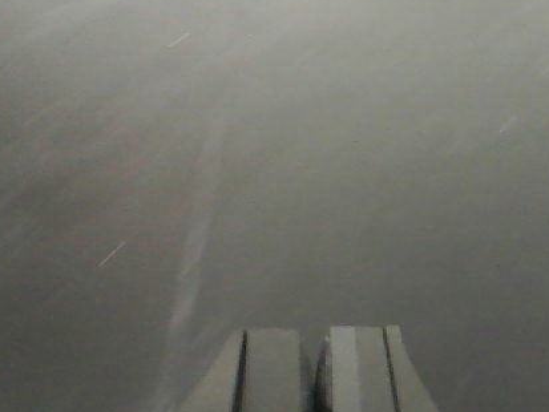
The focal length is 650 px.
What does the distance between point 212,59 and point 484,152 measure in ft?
0.83

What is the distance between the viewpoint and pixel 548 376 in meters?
0.23

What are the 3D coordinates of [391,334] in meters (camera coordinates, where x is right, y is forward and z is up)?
(0.020, 0.112, -0.022)

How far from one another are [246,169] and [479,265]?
0.16 m

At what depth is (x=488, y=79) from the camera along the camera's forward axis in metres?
0.38

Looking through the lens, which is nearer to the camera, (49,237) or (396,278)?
(396,278)

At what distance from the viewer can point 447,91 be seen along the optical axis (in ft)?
1.27

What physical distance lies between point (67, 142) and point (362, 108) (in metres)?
0.21

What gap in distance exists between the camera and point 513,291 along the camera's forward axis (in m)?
0.26

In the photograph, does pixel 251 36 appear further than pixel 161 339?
Yes

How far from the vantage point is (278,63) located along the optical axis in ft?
1.56

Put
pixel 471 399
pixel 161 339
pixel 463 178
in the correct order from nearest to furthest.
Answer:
pixel 471 399
pixel 161 339
pixel 463 178

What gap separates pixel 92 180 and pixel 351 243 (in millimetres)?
195

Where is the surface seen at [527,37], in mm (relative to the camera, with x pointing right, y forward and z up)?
(160, 410, 107)

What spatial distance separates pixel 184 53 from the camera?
53.7 centimetres

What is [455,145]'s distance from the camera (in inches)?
13.51

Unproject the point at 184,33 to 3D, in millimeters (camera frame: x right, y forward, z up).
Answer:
(-77, 567, 147)

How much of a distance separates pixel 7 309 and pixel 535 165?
10.79 inches

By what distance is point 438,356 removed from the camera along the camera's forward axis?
0.804 feet

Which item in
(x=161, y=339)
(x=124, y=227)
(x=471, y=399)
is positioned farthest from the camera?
(x=124, y=227)

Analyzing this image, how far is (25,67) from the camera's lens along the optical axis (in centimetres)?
61.6

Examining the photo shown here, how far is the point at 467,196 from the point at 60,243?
0.23m

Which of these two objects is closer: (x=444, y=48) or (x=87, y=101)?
(x=444, y=48)
